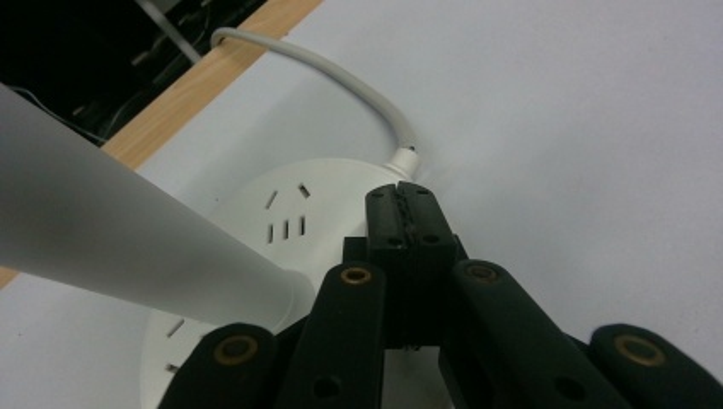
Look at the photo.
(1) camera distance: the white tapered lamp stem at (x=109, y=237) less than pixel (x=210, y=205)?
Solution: Yes
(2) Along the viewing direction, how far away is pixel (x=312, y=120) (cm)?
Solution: 20.0
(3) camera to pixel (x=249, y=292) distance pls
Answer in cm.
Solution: 9.4
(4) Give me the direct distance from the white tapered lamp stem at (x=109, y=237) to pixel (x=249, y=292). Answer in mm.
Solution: 39
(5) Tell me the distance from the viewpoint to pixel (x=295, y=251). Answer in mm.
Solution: 126
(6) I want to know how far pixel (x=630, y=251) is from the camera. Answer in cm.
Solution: 11.7
